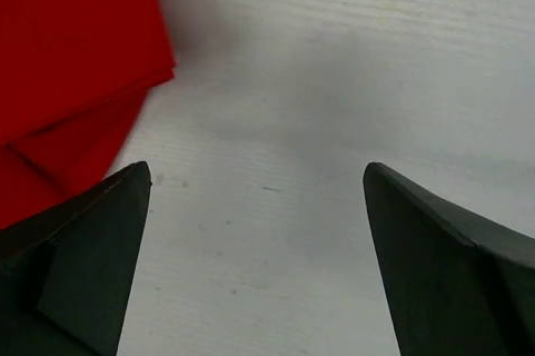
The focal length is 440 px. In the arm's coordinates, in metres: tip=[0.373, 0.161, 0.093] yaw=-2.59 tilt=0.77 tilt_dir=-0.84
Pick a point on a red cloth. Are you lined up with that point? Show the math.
Red cloth: pixel (32, 46)
Where the gripper would land, going straight down: (284, 137)
Offset right in the image ~ -0.108 m
Offset up in the image ~ 0.045 m
Image right, in the arm's axes = (cos(yaw), sin(yaw)) = (cos(-2.59), sin(-2.59)) = (-0.852, -0.524)
Image up, in the arm's axes = (-sin(yaw), cos(yaw)) = (0.524, -0.852)
Move = offset right * image right + offset up * image up = -0.108 * (-0.852, -0.524) + 0.045 * (0.524, -0.852) = (0.116, 0.018) m
Goal = tip + move = (0.373, 0.161) + (0.116, 0.018) = (0.489, 0.179) m
Length of the move = sqrt(0.116**2 + 0.018**2) = 0.117 m
Lined up (within 0.02 m)? 0.117 >= 0.02, so no
